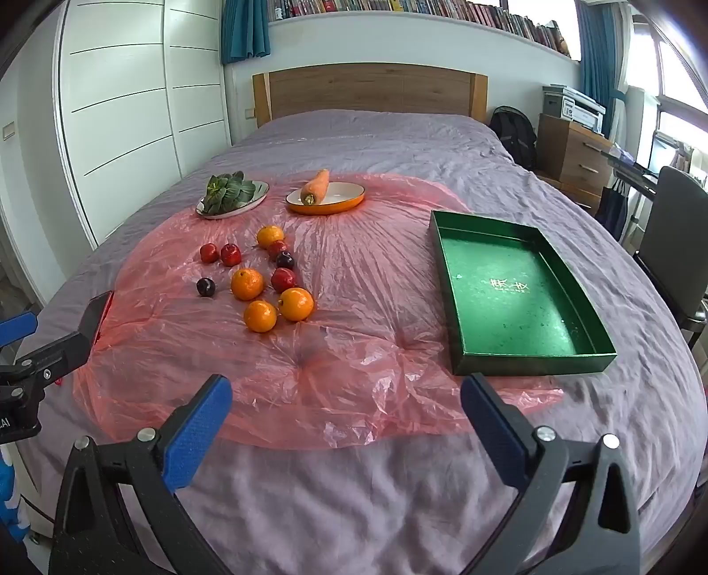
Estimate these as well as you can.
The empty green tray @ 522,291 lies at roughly 12.8 inches from the camera.
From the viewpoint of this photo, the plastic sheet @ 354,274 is 13.9 inches away.
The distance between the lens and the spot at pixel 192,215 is 21.7 inches.
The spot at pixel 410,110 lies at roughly 55.3 inches from the camera.
